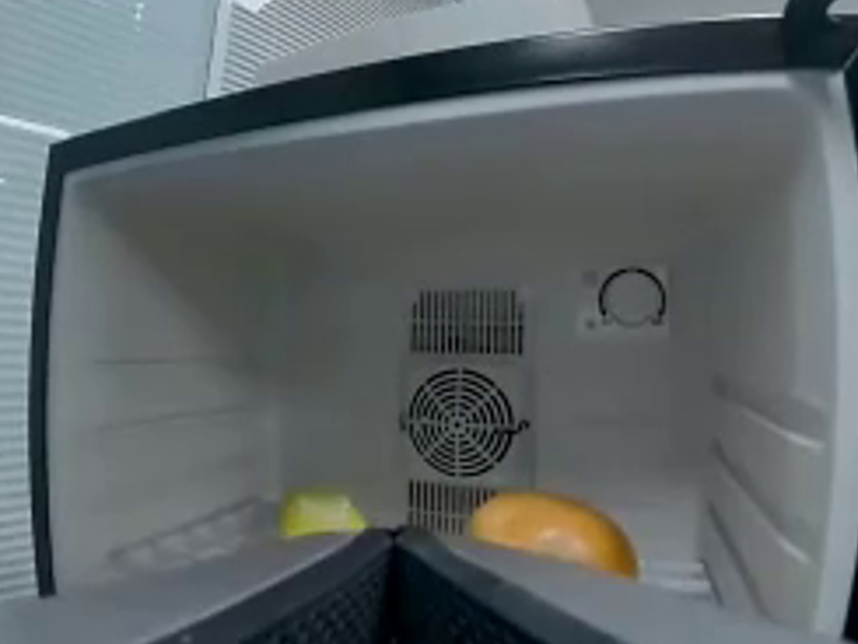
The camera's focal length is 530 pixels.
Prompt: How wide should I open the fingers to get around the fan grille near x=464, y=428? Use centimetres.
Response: 8.0

